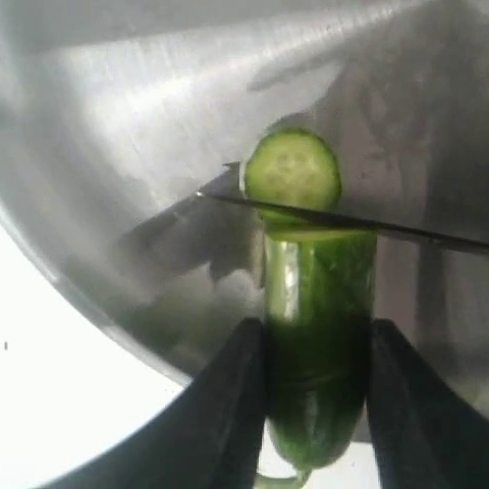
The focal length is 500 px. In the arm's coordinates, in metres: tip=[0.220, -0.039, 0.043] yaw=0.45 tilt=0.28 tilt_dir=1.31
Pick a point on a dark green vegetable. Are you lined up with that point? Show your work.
Dark green vegetable: pixel (317, 347)
Spot straight below the gripper: (317, 355)
Gap right in the picture ≈ -0.004 m
Gap up in the picture ≈ 0.008 m
Picture right, in the arm's axes = (cos(yaw), sin(yaw)) = (cos(0.45), sin(0.45)) = (0.900, 0.435)
Picture up, in the arm's axes = (-sin(yaw), cos(yaw)) = (-0.435, 0.900)
Move = gap right × picture right + gap up × picture up = -0.004 × (0.900, 0.435) + 0.008 × (-0.435, 0.900) = (-0.007, 0.005) m
New position = tip + move = (0.220, -0.039) + (-0.007, 0.005) = (0.213, -0.034) m
Distance to move = √((-0.007)² + 0.005²) = 0.009 m
Lined up (within 0.02 m)? 0.009 < 0.02, so yes
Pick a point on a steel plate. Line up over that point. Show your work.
Steel plate: pixel (109, 113)
Spot straight below the gripper: (317, 355)
Gap right in the picture ≈ -0.048 m
Gap up in the picture ≈ 0.057 m
Picture right, in the arm's axes = (cos(yaw), sin(yaw)) = (cos(0.45), sin(0.45)) = (0.900, 0.435)
Picture up, in the arm's axes = (-sin(yaw), cos(yaw)) = (-0.435, 0.900)
Move = gap right × picture right + gap up × picture up = -0.048 × (0.900, 0.435) + 0.057 × (-0.435, 0.900) = (-0.068, 0.030) m
New position = tip + move = (0.220, -0.039) + (-0.068, 0.030) = (0.152, -0.009) m
Distance to move = √((-0.068)² + 0.030²) = 0.074 m
Lined up to begin with (within 0.02 m)? 0.074 ≥ 0.02, so no
